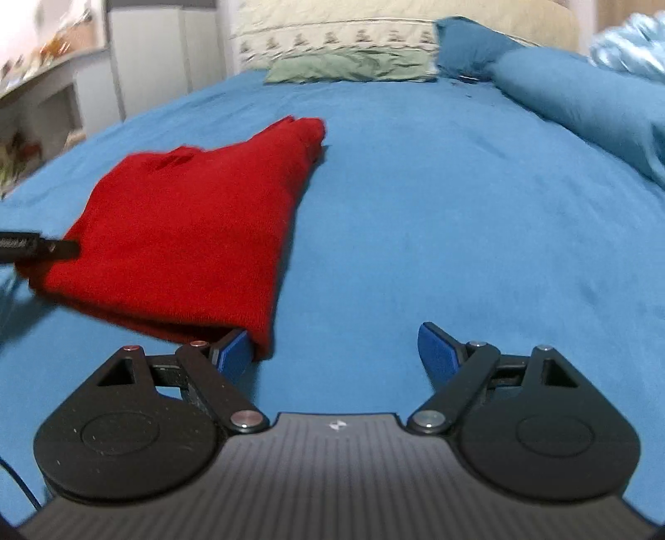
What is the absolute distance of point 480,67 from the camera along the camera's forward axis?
1.008m

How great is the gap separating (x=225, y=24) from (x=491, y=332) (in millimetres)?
1741

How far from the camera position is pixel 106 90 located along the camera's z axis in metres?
0.913

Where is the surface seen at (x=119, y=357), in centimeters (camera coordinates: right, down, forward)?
(-7.0, 2.6, 7.8)

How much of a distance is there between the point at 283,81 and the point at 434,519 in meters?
1.245

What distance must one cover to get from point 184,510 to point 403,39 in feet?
5.634

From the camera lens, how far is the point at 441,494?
4.2 cm

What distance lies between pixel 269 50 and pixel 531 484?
1682 mm

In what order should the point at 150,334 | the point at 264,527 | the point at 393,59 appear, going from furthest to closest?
1. the point at 393,59
2. the point at 150,334
3. the point at 264,527

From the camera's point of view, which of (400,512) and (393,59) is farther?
(393,59)

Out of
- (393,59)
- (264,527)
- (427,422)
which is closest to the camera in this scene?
(264,527)

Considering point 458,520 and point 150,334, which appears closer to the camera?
point 458,520

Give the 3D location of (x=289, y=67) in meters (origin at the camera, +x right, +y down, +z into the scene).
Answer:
(-0.197, -0.815, 0.992)

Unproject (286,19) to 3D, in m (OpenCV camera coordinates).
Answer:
(-0.259, -1.269, 1.112)

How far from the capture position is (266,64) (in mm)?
1234

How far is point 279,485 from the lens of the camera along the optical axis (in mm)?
45

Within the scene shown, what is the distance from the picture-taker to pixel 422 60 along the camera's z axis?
3.046 ft

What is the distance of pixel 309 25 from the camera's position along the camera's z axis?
113.8 centimetres

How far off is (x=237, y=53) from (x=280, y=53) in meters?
0.224

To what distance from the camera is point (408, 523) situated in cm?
3.7

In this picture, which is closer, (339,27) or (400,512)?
(400,512)

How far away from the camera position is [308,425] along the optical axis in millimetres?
61
